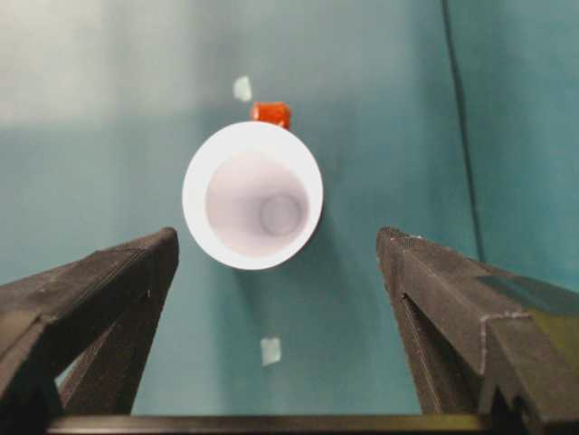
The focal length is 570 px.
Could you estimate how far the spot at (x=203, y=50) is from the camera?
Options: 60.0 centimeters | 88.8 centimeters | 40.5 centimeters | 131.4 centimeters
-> 40.5 centimeters
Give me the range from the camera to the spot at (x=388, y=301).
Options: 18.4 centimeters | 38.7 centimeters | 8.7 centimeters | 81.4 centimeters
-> 38.7 centimeters
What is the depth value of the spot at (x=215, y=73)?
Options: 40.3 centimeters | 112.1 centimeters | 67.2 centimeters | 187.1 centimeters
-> 40.3 centimeters
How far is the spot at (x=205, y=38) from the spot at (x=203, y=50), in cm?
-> 0.9 centimeters.
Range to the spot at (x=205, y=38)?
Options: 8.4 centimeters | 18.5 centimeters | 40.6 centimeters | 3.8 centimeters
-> 40.6 centimeters
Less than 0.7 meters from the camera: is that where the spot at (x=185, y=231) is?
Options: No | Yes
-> Yes
